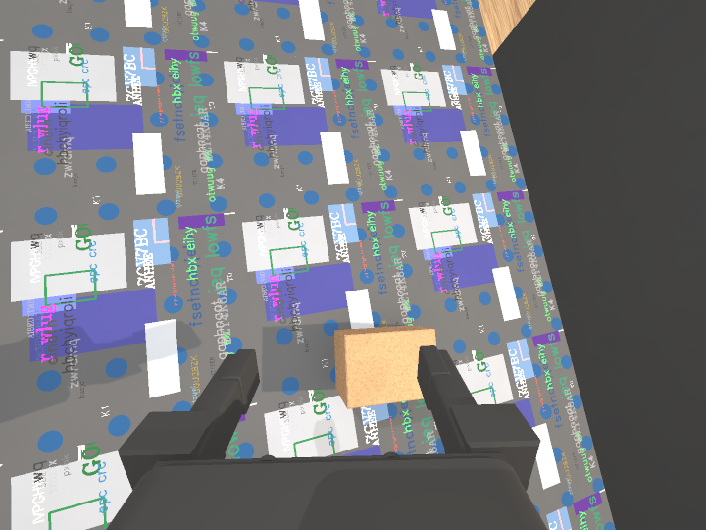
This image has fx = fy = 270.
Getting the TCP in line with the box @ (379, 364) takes 2.7 cm to the right and 3.9 cm down.
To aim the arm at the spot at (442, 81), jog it 11.4 cm to the right and 18.9 cm up.
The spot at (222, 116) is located 24.2 cm from the end effector's fingertips.
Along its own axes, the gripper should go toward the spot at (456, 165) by 12.3 cm to the right and 9.8 cm up.
